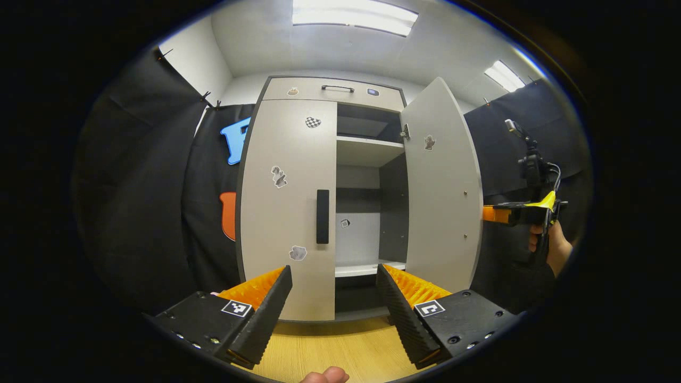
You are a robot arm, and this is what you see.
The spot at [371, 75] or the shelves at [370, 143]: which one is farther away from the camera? the spot at [371, 75]
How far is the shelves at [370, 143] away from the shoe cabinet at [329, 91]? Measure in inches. 9.9in
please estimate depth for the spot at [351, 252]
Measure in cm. 70.7cm
